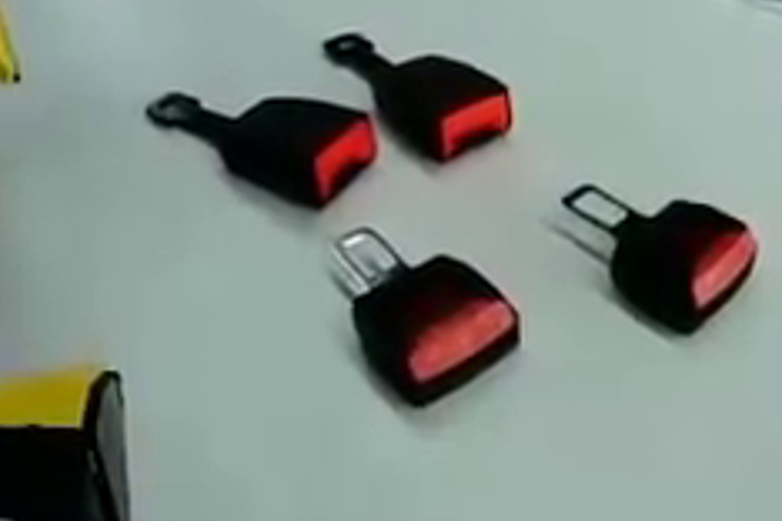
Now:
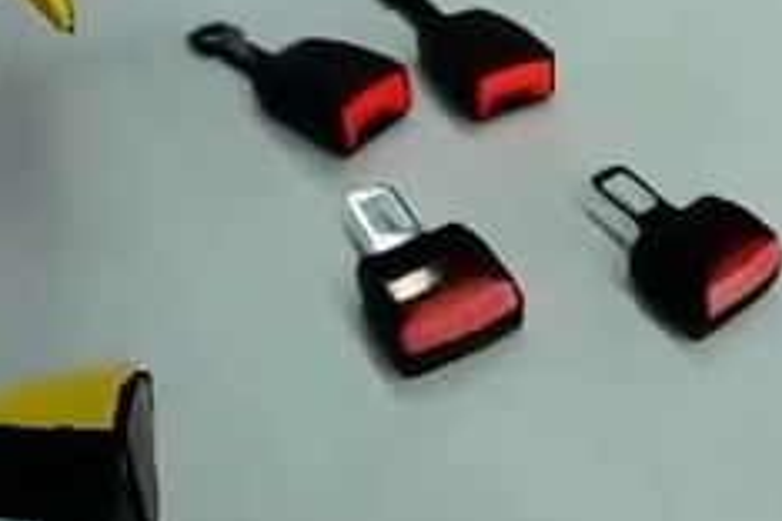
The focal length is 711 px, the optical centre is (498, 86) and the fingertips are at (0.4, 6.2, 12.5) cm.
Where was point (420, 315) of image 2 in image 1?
[422, 345]
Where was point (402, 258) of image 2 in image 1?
[395, 294]
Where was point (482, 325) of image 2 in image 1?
[483, 347]
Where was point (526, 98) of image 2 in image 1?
[487, 133]
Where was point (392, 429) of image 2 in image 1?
[403, 456]
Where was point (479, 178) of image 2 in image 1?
[451, 213]
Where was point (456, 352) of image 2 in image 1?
[461, 376]
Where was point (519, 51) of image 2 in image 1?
[475, 90]
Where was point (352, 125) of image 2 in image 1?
[325, 175]
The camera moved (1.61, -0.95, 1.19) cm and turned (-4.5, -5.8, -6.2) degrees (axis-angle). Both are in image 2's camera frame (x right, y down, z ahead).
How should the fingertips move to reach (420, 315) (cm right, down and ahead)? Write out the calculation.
Same point in image 1: (422, 345)
Lens distortion: small
Without the rotation = (422, 345) rotated by (4.5, 5.8, 6.2) degrees = (471, 276)
Disparity in x = 471 - 420 = 51 px
Pixels from centre = 471 - 498 = -27 px
Depth = (focal length · move right - pixels from centre · move ahead) / disparity = (711 · 1.61 - (-27) · 1.19) / 51 = (1144.71 - (-32.13)) / 51 = 1176.84 / 51 = 23.1 cm
Right of the camera ≈ -2.6 cm
Down from the camera ≈ 7.8 cm
From the fingertips = (right, down, depth) - fingertips = (-2.6, 7.8, 23.1) - (0.4, 6.2, 12.5) = (-3.0, 1.6, 10.6) cm
Would the fingertips close on that exact spot? no
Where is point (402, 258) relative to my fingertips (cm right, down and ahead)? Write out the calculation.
Same point in image 1: (395, 294)
Lens distortion: small
Without the rotation = (395, 294) rotated by (4.5, 5.8, 6.2) degrees = (451, 225)
Disparity in x = 451 - 402 = 49 px
Pixels from centre = 451 - 498 = -47 px
Depth = (focal length · move right - pixels from centre · move ahead) / disparity = (711 · 1.61 - (-47) · 1.19) / 49 = (1144.71 - (-55.93)) / 49 = 1200.64 / 49 = 24.5 cm
Right of the camera ≈ -3.4 cm
Down from the camera ≈ 6.1 cm
From the fingertips = (right, down, depth) - fingertips = (-3.4, 6.1, 24.5) - (0.4, 6.2, 12.5) = (-3.8, -0.1, 12.0) cm
Would the fingertips close on that exact spot? no
